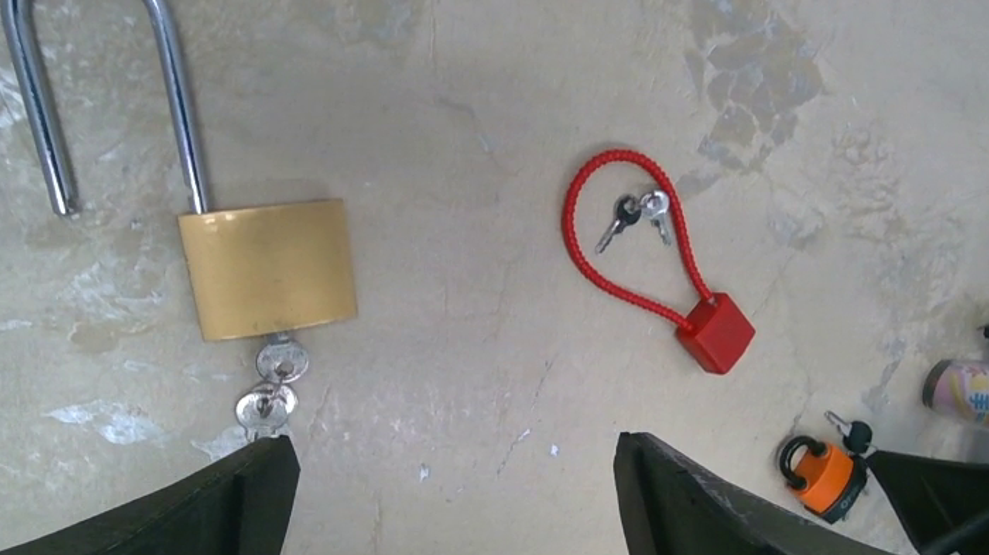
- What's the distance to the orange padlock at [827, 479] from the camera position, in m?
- 0.396 meters
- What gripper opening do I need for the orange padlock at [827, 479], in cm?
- 4.3 centimeters
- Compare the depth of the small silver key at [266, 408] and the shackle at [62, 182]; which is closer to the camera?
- the shackle
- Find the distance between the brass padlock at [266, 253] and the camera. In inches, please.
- 8.4 inches
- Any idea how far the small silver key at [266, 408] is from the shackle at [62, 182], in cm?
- 10.4 centimeters
